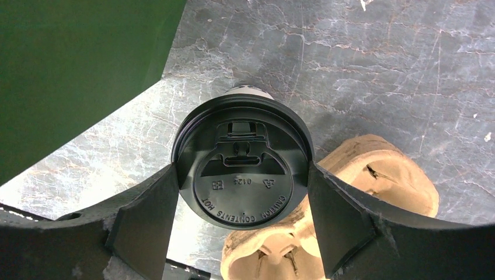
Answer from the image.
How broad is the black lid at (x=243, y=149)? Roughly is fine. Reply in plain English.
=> About 77 millimetres across.
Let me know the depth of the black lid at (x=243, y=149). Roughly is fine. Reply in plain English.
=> It's 136 millimetres away.
